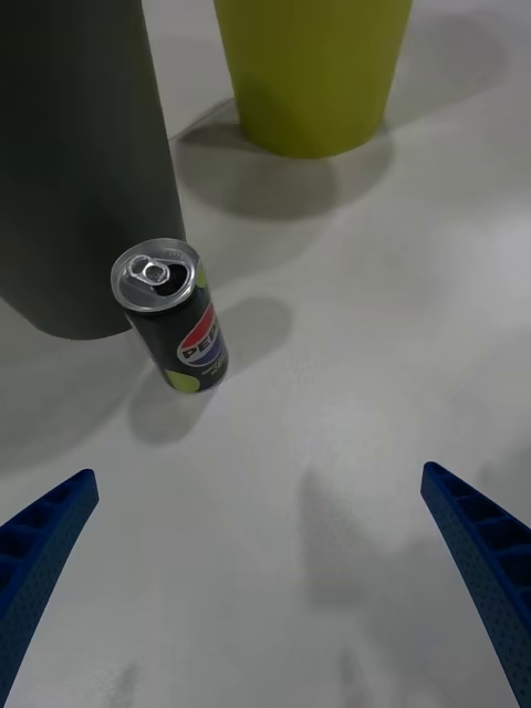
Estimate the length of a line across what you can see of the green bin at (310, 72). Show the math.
Physical span ≈ 15.2 cm
Opposite edges: (231, 79), (392, 79)
Span in pixels = 392 − 231 = 161 px
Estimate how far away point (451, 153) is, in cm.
42.9
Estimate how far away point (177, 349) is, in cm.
26.5
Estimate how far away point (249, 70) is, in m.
0.386
